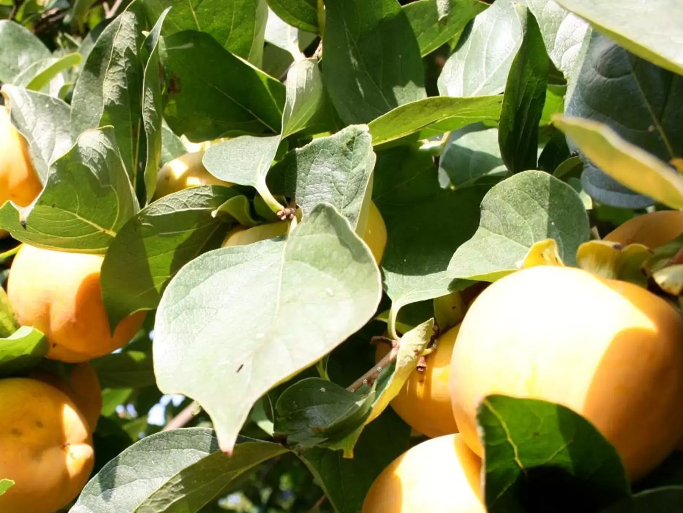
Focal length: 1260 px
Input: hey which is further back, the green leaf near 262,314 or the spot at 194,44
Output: The spot at 194,44, by depth.
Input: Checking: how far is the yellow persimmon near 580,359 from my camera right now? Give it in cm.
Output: It's roughly 34.0 cm from the lens.
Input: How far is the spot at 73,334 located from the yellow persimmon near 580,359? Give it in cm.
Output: Approximately 22.8 cm.
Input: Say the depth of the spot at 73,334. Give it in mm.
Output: Looks like 507 mm.
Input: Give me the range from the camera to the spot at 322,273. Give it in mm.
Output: It's about 357 mm away.
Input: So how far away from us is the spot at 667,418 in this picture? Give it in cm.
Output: 34.6 cm or so.
